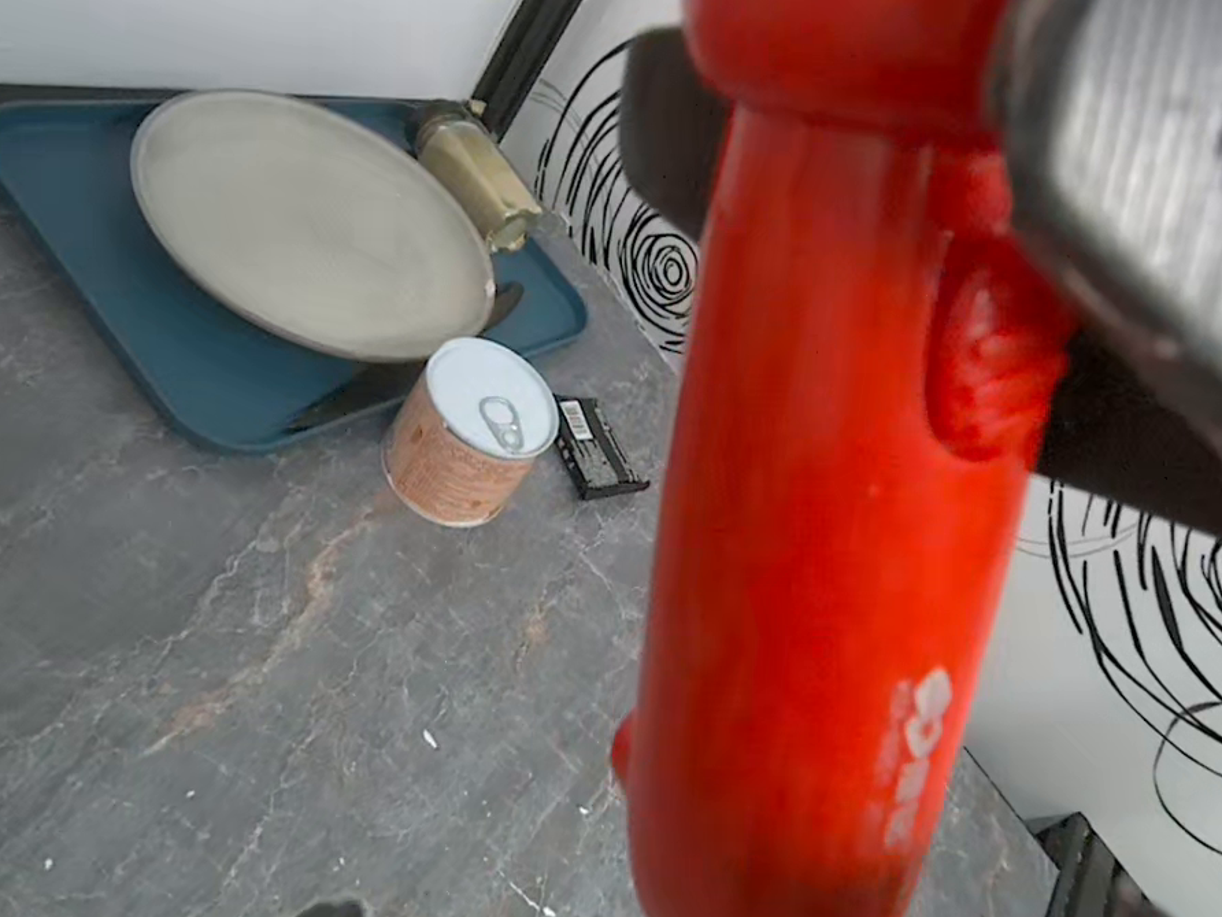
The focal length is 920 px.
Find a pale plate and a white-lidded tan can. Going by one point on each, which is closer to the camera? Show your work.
Pale plate: pixel (295, 214), depth: about 54.6 cm
White-lidded tan can: pixel (477, 414), depth: about 47.6 cm
Compare the depths: 47.6 < 54.6
Closer: white-lidded tan can
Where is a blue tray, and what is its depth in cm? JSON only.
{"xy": [230, 380], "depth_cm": 46.2}
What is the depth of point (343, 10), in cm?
63.8
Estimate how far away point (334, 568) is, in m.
0.442
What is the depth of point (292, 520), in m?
0.444
